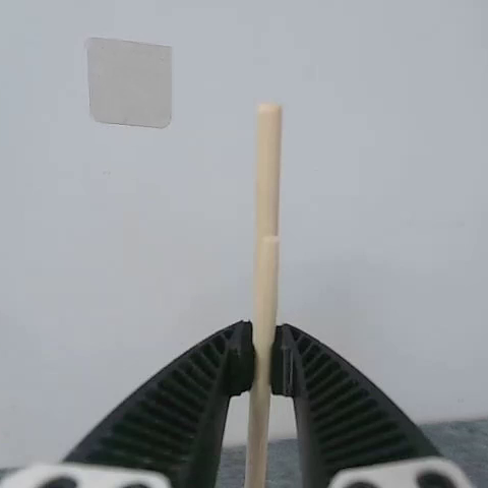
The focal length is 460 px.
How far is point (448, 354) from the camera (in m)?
0.48
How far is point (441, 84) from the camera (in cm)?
36.4
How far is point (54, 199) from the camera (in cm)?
34.5
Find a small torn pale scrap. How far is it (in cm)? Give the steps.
Position in the image: (130, 78)
Endpoints: (88, 82), (171, 82)
Size in pixels = 171 - 88 = 83 px
Physical size: about 5.6 cm
Depth = focal length * physical size / size in pixels = 460 * 5.6 / 83 = 31.0 cm
